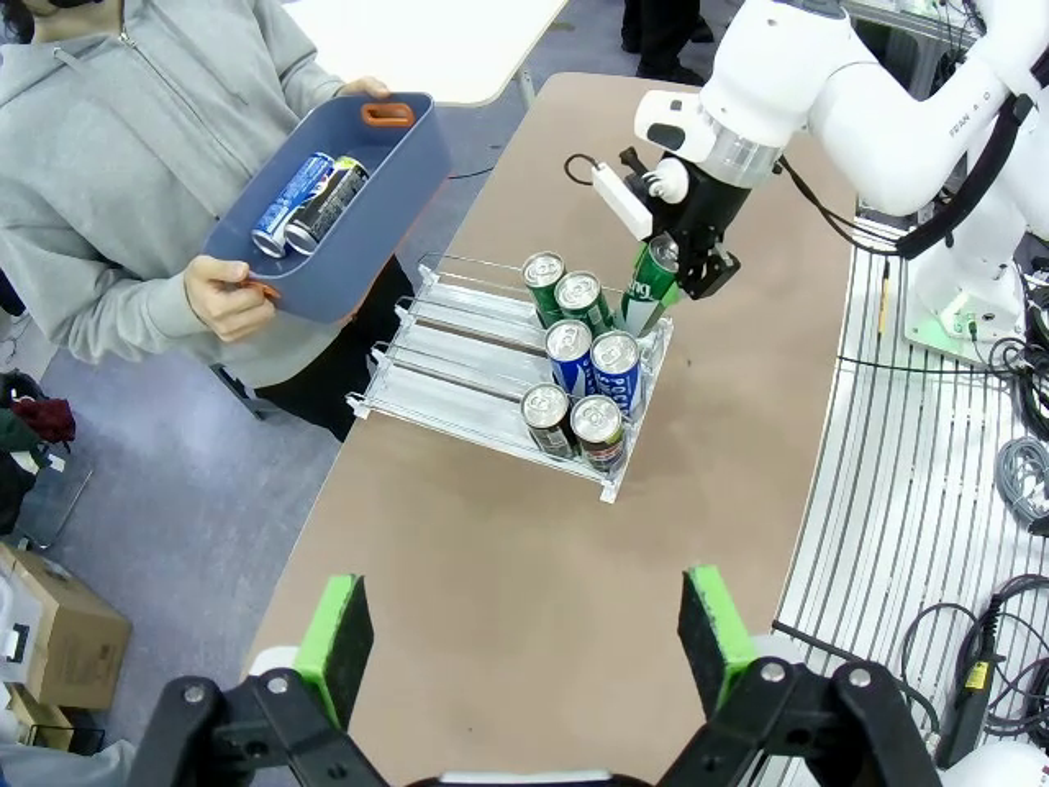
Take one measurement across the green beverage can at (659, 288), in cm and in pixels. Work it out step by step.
True span ~ 5.2 cm
Endpoints: (633, 278), (677, 295)
Span in pixels = sqrt((677 - 633)**2 + (295 - 278)**2) = 47 px
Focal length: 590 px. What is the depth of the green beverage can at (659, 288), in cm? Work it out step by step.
Distance from the camera = focal length * true span / span in pixels = 590 * 5.2 / 47 = 65.3 cm
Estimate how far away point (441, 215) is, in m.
2.188
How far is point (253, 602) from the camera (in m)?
1.654
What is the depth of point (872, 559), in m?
0.697
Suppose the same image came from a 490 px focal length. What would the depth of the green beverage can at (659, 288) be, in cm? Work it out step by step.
Distance from the camera = focal length * true span / span in pixels = 490 * 5.2 / 47 = 54.2 cm
